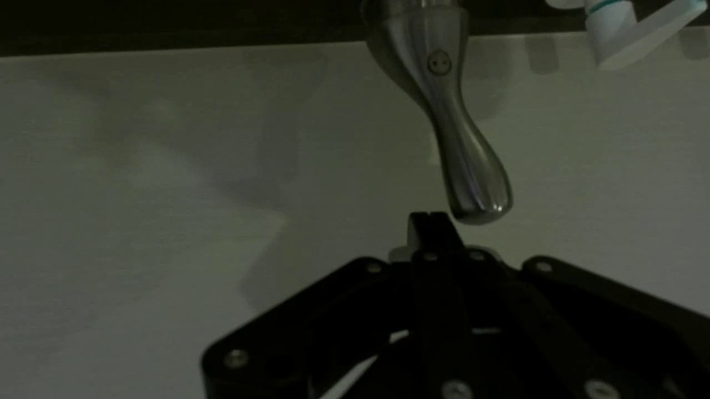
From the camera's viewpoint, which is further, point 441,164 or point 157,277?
point 157,277

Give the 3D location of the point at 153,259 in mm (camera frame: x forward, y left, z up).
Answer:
(265, 133, -38)

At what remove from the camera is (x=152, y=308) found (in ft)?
0.856

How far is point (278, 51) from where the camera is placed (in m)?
0.289

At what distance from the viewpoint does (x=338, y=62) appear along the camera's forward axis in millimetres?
294

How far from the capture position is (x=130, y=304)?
26.0cm

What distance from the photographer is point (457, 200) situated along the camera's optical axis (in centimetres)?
15.8

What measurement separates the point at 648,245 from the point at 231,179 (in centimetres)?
30.9

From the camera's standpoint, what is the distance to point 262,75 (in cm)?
28.6

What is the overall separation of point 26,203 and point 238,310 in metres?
0.151

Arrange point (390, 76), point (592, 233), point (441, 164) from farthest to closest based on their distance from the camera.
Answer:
point (592, 233) → point (390, 76) → point (441, 164)

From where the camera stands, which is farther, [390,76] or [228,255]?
[228,255]

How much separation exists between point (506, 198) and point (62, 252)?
0.268m

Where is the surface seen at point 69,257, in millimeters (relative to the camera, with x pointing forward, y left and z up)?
(259, 184, -36)

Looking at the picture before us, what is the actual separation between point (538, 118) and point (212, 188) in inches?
9.59

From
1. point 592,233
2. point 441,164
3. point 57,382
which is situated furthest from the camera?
point 592,233

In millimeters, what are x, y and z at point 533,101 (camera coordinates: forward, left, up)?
(310, -134, 76)

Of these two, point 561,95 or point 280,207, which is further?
point 561,95

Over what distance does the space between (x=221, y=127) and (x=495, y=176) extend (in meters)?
0.195

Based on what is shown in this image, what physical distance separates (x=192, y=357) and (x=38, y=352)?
9.2cm

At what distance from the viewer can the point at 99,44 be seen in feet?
0.864

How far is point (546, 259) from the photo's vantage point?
0.124 metres

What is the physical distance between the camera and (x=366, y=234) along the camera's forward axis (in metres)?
0.282
